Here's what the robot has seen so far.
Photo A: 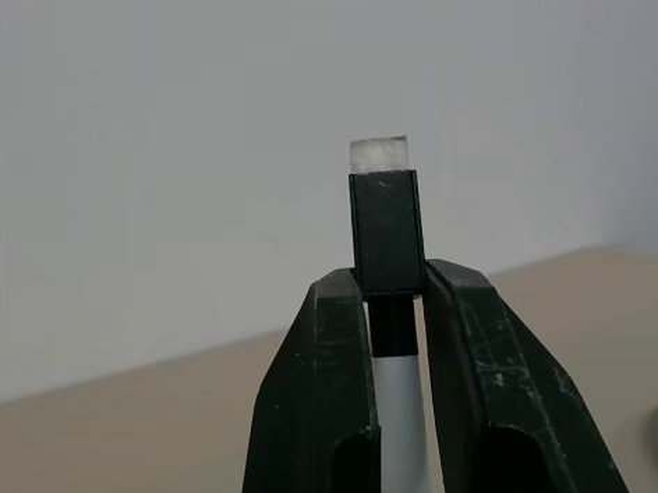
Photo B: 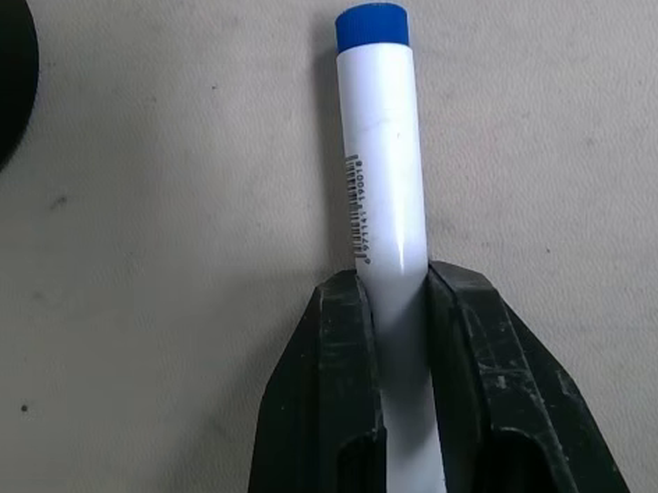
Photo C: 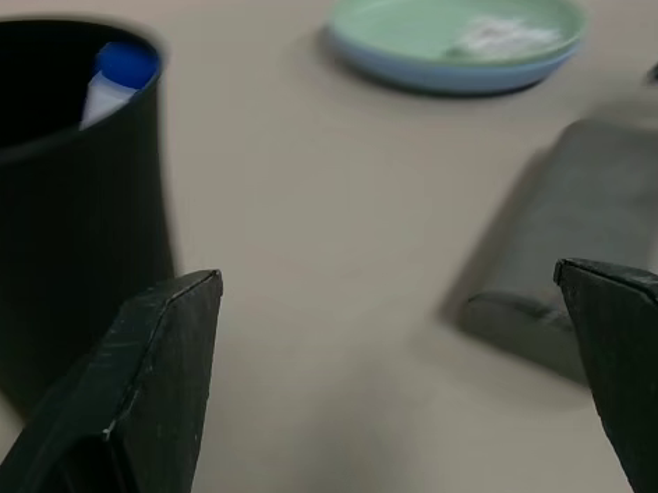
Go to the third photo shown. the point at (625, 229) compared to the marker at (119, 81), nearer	the marker at (119, 81)
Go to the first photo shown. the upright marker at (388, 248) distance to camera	9.8 centimetres
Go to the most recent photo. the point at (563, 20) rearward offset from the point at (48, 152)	29.6 centimetres
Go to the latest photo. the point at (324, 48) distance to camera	42.2 centimetres
